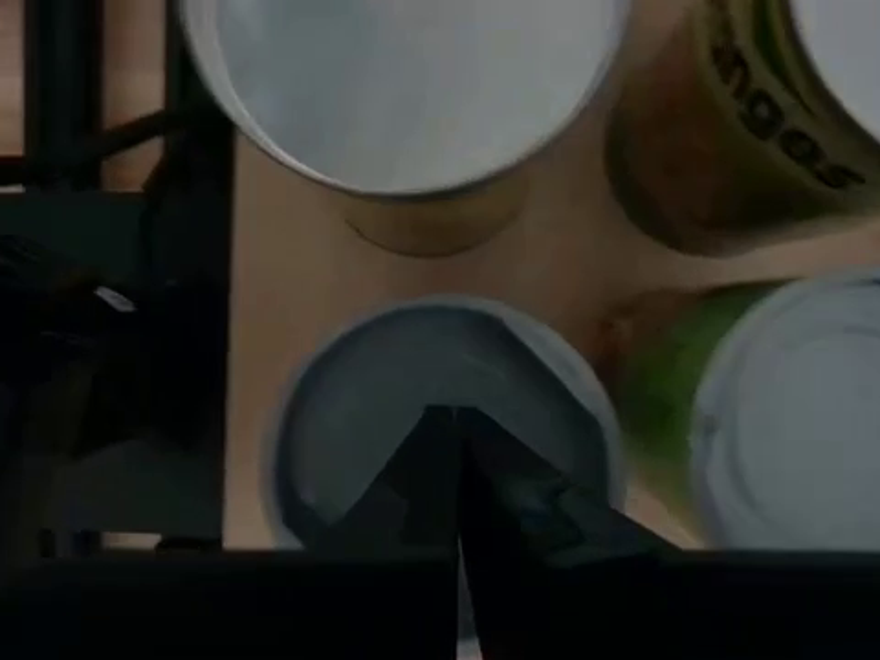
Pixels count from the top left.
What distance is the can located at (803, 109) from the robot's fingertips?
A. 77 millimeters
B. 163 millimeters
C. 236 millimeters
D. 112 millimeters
A.
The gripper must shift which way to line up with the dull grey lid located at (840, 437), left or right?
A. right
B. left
A.
